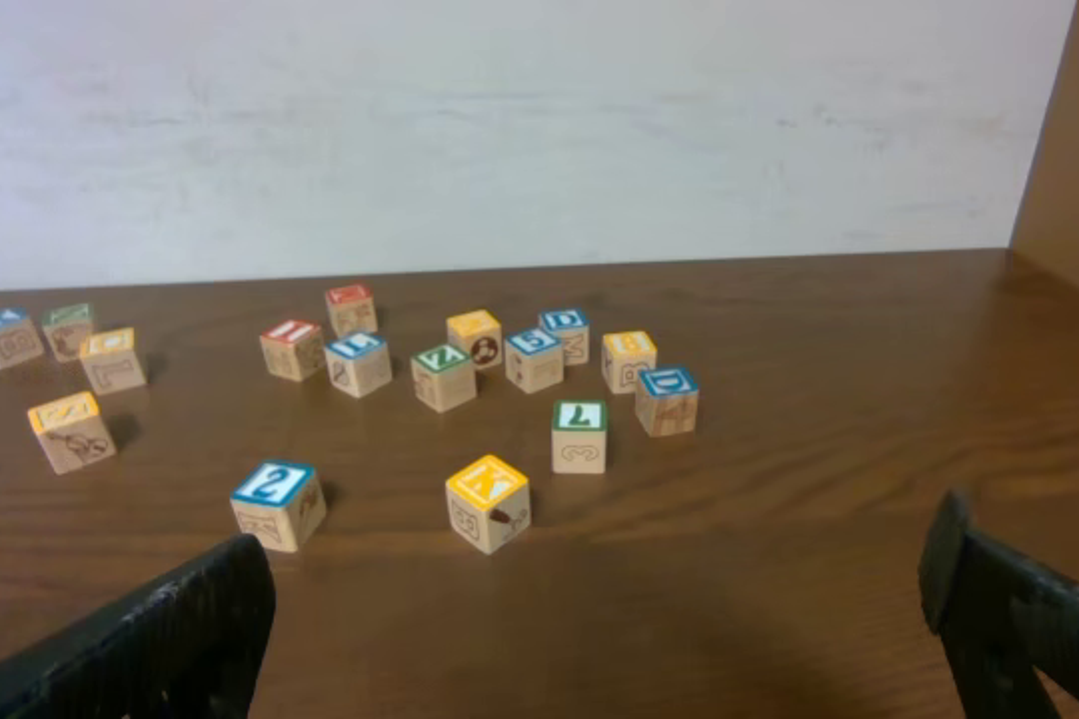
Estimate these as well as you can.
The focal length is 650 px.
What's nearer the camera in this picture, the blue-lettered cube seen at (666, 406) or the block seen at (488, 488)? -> the block
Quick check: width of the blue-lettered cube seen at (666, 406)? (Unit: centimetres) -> 3.8 centimetres
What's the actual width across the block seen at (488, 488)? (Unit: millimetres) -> 44 millimetres
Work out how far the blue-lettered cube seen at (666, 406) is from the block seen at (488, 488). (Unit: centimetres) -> 12.5 centimetres
